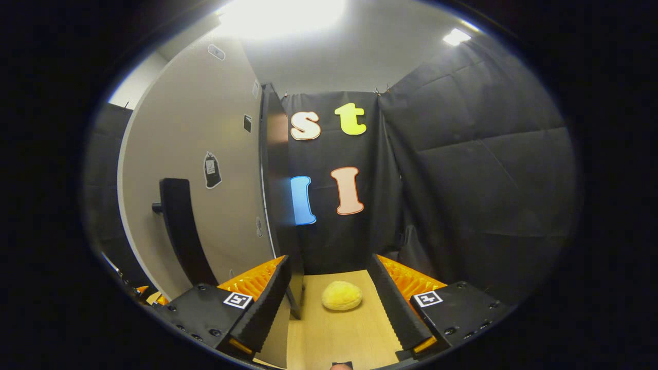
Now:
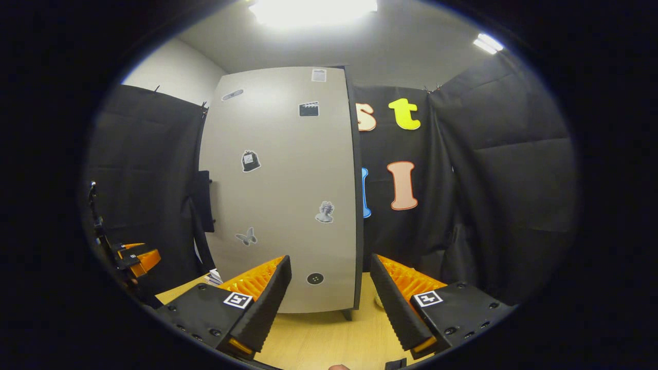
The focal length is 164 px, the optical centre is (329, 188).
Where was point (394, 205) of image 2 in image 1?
[339, 210]
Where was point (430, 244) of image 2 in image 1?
[382, 246]
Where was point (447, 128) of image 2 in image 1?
[394, 131]
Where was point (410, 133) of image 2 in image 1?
[356, 138]
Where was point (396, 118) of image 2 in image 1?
[341, 124]
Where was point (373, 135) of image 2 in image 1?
[317, 143]
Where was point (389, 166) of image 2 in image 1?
[333, 173]
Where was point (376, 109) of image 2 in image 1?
[321, 116]
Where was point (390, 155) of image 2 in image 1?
[334, 161]
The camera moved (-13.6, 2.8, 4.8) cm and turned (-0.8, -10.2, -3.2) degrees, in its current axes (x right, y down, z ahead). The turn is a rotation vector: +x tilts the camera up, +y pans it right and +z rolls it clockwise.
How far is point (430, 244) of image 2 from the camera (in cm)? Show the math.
In image 1: (382, 246)
Lens distortion: too large to triangulate
Depth by eye ≈ 76.6 cm
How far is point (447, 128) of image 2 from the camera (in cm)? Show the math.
In image 1: (394, 131)
Lens distortion: too large to triangulate
Depth by eye ≈ 68.8 cm
